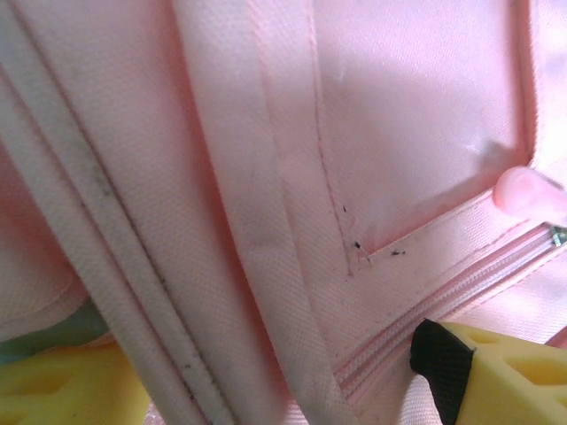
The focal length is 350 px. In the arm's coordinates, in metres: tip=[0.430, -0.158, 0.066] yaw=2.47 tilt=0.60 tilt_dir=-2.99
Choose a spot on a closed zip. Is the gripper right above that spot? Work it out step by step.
Closed zip: at (443, 301)
Spot straight below the gripper: (293, 339)
Error right in the image ≈ 0.046 m
Error up in the image ≈ 0.007 m
Image right, in the arm's axes = (cos(yaw), sin(yaw)) = (cos(2.47), sin(2.47)) = (-0.783, 0.622)
Image up, in the arm's axes = (-sin(yaw), cos(yaw)) = (-0.622, -0.783)
Move = error right × image right + error up × image up = 0.046 × (-0.783, 0.622) + 0.007 × (-0.622, -0.783) = (-0.040, 0.023) m
Target = tip + move = (0.430, -0.158) + (-0.040, 0.023) = (0.390, -0.135) m
Length of the move = √((-0.040)² + 0.023²) = 0.046 m
Lined up (within 0.02 m)? 0.046 ≥ 0.02, so no
